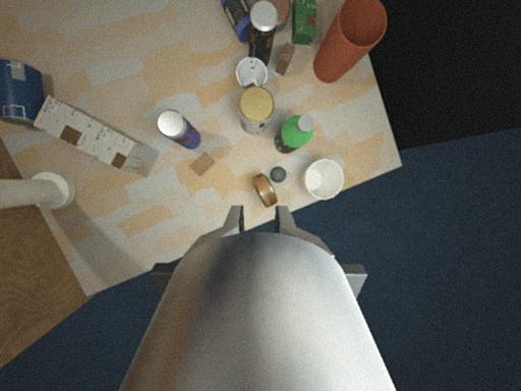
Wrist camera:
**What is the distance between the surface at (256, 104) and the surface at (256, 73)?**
6 inches

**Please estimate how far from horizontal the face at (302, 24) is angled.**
0°

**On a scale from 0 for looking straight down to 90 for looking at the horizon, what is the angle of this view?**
7°

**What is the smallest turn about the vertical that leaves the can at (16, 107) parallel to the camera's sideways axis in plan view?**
90°

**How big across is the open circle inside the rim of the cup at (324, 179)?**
4 inches

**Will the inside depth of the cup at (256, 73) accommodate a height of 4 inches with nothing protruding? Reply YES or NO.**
NO

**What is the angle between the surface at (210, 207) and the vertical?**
90°

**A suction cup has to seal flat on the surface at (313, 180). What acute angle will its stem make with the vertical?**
0°

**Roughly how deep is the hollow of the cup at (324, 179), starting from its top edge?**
3 inches

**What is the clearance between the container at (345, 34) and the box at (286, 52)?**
2 inches

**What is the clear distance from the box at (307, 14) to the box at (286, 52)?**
2 inches

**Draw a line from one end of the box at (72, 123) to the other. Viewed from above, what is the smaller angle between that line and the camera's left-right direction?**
29°

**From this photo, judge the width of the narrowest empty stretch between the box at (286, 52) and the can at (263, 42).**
1 inch

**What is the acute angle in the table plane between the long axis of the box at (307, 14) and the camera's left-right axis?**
90°

